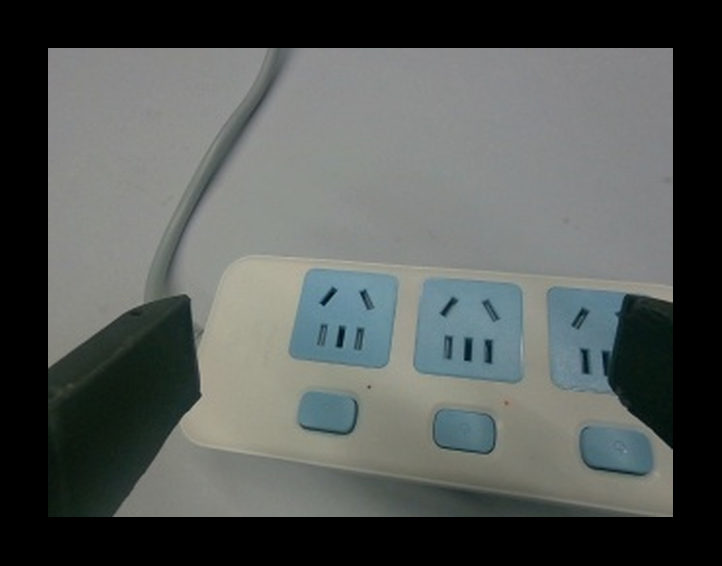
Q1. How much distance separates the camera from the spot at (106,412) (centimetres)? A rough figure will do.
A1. Approx. 6 cm

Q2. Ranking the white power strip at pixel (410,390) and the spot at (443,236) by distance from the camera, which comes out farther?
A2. The spot at (443,236)

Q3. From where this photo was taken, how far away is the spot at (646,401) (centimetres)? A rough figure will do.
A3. Approx. 8 cm

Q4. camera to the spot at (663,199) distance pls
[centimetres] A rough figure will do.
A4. Approx. 19 cm

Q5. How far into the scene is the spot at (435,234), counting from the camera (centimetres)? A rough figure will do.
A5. Approx. 19 cm

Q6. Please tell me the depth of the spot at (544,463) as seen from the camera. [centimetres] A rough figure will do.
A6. Approx. 12 cm

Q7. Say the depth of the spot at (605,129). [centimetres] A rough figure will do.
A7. Approx. 21 cm

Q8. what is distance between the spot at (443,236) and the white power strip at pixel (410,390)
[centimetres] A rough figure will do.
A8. Approx. 8 cm

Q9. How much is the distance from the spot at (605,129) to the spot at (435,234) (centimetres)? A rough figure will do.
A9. Approx. 10 cm

